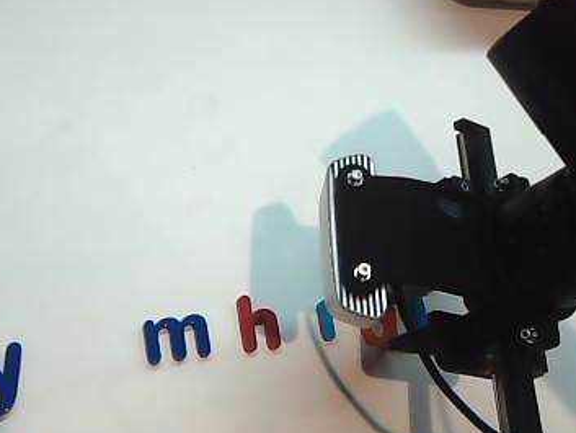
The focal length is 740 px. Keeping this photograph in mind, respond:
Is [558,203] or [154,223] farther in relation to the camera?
[154,223]

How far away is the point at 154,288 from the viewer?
405 mm

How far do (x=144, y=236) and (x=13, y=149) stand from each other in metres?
0.085

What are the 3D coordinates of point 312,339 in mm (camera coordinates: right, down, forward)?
(14, 70, 419)

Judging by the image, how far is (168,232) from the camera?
419mm

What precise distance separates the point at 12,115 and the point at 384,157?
0.735ft

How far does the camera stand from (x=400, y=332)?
414 mm

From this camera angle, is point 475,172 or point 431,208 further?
point 475,172

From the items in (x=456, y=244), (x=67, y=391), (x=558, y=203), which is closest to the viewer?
(x=558, y=203)

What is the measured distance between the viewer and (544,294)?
326 millimetres

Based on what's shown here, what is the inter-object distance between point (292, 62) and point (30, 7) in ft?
0.529

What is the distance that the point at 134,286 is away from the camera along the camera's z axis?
0.402 metres

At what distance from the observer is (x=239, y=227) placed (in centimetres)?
43.2

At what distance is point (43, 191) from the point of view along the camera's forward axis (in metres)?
0.408

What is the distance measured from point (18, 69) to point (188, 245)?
140mm

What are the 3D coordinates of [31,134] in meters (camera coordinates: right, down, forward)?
(-0.142, -0.045, 0.418)

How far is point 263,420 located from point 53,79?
0.228 meters

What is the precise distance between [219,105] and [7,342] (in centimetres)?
18.5

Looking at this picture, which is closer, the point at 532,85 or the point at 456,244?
the point at 532,85

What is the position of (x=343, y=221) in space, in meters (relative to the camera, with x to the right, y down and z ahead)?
(0.024, 0.002, 0.318)

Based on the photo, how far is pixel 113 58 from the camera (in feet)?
1.475

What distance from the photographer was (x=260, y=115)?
46.4 cm

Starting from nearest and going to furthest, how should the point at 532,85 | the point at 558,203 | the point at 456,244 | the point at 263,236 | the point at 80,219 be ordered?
the point at 532,85, the point at 558,203, the point at 456,244, the point at 80,219, the point at 263,236
